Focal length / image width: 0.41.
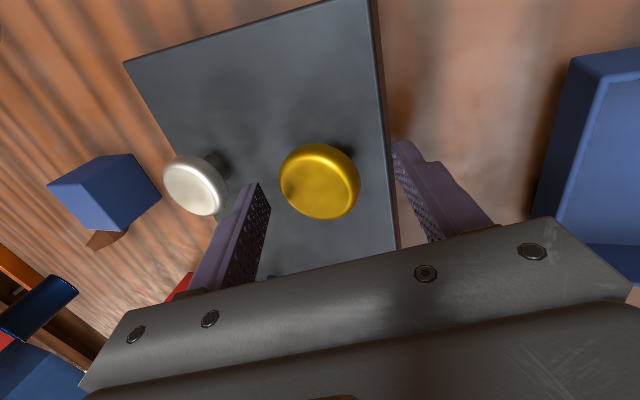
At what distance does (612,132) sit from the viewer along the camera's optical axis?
11.4 centimetres

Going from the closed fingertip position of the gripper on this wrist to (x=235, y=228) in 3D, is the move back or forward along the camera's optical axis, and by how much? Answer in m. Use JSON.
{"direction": "back", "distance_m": 0.033}

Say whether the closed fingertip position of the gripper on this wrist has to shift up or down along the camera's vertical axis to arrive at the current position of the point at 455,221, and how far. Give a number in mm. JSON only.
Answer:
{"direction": "down", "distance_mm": 19}

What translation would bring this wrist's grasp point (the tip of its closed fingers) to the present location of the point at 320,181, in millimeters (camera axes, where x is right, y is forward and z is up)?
(-3, -29, -4)

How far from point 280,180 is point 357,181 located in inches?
1.44

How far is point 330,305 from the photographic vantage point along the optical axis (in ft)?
0.190

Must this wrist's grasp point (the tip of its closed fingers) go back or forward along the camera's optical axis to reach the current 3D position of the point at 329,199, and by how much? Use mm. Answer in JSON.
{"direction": "back", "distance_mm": 24}

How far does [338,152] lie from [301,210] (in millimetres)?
36

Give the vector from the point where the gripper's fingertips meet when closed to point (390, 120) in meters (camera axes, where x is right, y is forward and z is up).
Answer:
(0.036, 0.001, 0.032)

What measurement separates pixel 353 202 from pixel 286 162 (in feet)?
0.117

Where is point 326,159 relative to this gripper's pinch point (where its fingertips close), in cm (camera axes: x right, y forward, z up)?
(-0.1, -3.6, 0.5)

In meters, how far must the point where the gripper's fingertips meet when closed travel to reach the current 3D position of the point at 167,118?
0.105

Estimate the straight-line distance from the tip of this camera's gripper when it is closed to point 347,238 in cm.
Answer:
5.0

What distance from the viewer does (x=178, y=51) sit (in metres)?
0.137

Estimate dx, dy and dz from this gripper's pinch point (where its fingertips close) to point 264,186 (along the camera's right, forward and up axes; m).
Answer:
(-0.040, 0.024, -0.003)

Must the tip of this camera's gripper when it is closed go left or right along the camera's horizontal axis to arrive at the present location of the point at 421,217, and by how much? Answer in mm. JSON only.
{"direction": "right", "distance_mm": 36}

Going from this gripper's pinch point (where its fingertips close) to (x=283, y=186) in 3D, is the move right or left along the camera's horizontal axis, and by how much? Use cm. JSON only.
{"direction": "left", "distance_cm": 2.1}

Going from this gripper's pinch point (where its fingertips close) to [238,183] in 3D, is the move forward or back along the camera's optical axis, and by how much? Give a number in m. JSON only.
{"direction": "forward", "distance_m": 0.030}

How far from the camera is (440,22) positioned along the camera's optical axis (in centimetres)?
12.0

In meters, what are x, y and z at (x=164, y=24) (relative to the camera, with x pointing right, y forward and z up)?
(-0.091, 0.160, 0.103)
